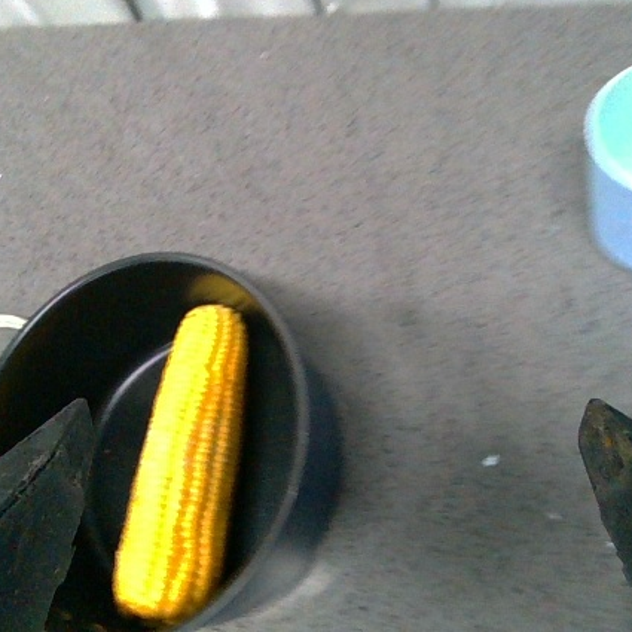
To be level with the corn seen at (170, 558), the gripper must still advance 92 millimeters.
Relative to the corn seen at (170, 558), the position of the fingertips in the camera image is higher.
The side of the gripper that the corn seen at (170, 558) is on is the left.
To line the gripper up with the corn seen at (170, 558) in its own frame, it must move 171 millimeters down.
